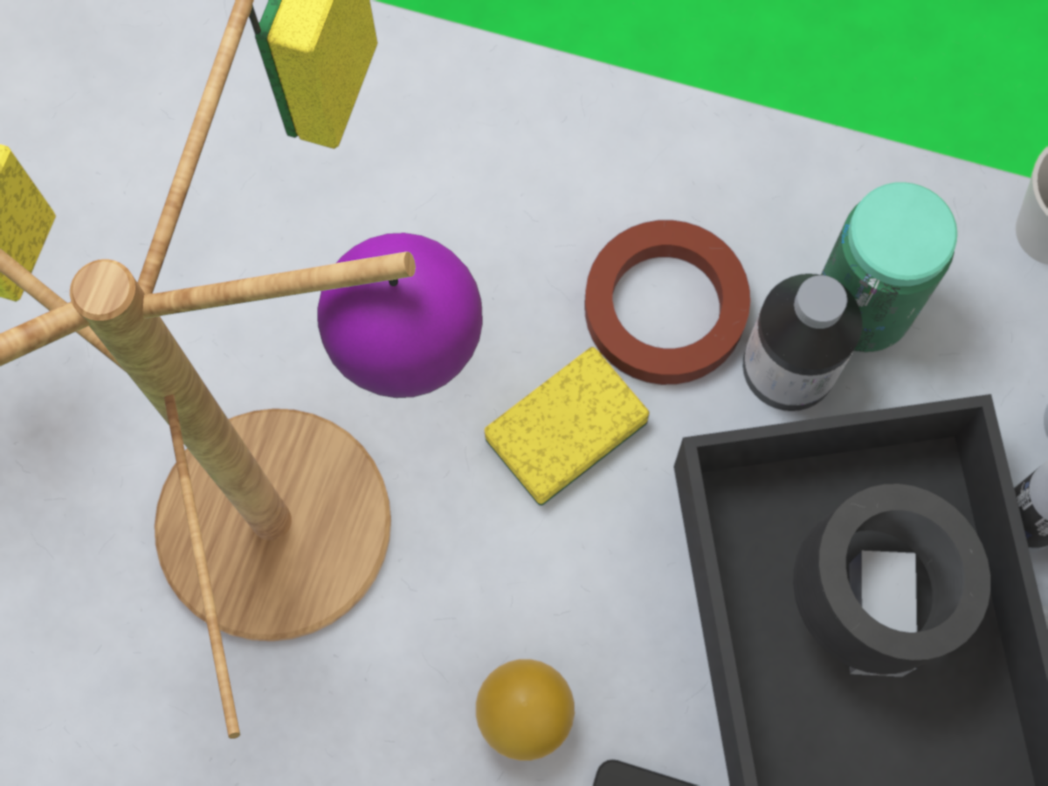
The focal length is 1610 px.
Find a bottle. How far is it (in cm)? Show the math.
Position in the image: (801, 341)
Edges: (755, 322), (846, 362)
Span in pixels = √((846 - 755)² + (362 - 322)²) = 99 px
Actual span ≈ 6.3 cm
Depth = focal length · actual span / span in pixels = 1610 · 6.3 / 99 = 102.5 cm
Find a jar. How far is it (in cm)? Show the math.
Position in the image: (892, 258)
Edges: (839, 234), (930, 295)
Span in pixels = √((930 - 839)² + (295 - 234)²) = 110 px
Actual span ≈ 6.9 cm
Depth = focal length · actual span / span in pixels = 1610 · 6.9 / 110 = 101.0 cm
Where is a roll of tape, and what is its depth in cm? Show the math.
Position in the image: (689, 251)
Edges: (640, 380), (692, 223)
Span in pixels = √((692 - 640)² + (380 - 223)²) = 165 px
Actual span ≈ 11.7 cm
Depth = focal length · actual span / span in pixels = 1610 · 11.7 / 165 = 114.2 cm
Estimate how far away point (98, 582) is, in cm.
107.5
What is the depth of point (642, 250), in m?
1.12
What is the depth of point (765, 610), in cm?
106.1
